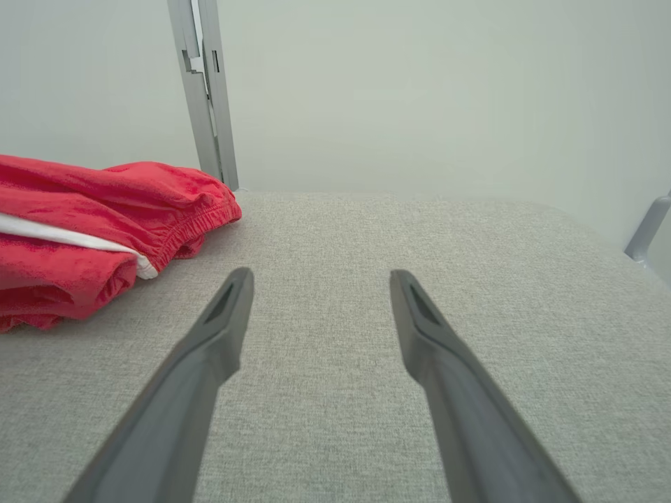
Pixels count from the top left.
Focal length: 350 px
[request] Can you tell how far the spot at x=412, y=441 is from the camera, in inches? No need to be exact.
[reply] Around 7 inches.
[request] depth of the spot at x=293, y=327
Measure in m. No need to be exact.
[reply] It's about 0.23 metres away.
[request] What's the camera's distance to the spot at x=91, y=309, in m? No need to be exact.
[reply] The depth is 0.21 metres.
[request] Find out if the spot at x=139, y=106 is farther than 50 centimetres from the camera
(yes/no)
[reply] Yes.
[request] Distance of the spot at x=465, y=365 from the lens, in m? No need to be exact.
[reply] Its depth is about 0.07 metres.
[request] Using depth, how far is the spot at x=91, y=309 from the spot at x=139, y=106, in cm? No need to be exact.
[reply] The distance is about 56 centimetres.
